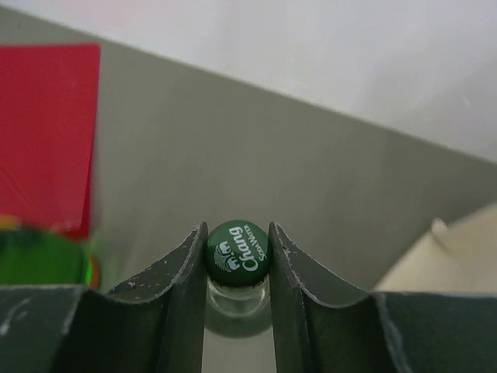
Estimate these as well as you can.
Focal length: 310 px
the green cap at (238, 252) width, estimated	24 mm.
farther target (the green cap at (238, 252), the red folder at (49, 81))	The red folder.
